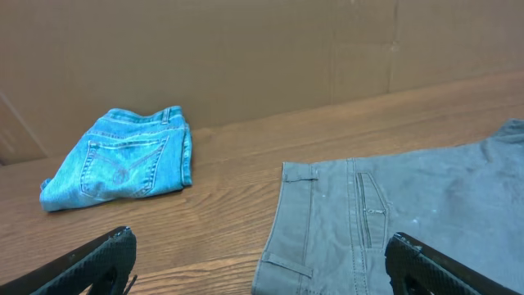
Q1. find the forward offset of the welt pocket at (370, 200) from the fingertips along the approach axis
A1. about 20.7 cm

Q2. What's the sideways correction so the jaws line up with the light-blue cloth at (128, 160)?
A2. left by 23.1 cm

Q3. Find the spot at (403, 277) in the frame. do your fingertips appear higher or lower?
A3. higher

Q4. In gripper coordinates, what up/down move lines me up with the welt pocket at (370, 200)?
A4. down by 13.9 cm

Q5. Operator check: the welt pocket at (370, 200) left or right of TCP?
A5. right

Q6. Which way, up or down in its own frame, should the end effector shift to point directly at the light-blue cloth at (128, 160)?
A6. down

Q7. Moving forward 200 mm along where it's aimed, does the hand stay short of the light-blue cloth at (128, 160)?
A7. yep

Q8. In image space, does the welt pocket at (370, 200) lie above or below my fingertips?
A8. above

